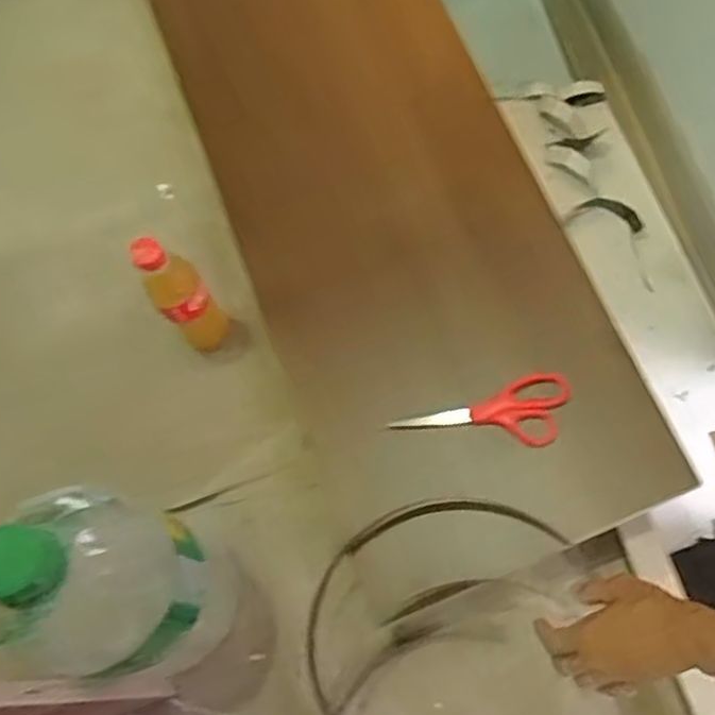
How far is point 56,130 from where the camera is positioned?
40.21 inches

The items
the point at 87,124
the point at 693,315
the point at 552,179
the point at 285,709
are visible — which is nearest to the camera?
the point at 285,709

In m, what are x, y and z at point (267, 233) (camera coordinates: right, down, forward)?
(-0.104, -0.150, 1.015)

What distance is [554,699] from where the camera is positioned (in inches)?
28.57

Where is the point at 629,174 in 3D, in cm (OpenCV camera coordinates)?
(47.4, -31.6, 133.4)

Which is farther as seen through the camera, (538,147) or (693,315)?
(538,147)

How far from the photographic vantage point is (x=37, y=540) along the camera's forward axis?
592 millimetres

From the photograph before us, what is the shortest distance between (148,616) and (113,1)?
88.0 centimetres

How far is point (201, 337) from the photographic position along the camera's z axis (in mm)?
933

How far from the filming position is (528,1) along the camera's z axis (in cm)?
153.9

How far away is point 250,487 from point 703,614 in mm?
505

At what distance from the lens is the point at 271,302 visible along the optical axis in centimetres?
96.6

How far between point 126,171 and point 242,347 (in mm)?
269

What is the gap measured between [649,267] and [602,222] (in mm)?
113

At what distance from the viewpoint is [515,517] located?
2.427ft

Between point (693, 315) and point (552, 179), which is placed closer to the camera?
point (693, 315)

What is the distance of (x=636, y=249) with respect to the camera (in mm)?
1298

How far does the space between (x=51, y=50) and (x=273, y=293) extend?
1.399 ft

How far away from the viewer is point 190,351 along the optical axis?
0.976m

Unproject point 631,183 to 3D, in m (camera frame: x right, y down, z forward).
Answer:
(0.475, -0.300, 1.327)

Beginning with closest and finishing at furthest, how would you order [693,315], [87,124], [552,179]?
[87,124] → [693,315] → [552,179]

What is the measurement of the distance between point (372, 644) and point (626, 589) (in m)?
0.283
